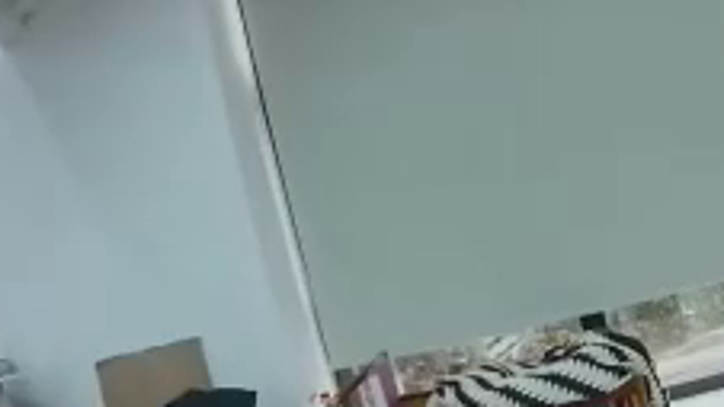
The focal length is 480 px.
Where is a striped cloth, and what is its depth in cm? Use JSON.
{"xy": [594, 363], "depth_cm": 94.9}
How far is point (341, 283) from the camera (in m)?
1.67
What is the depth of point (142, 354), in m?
1.76
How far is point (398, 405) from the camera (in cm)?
124.3
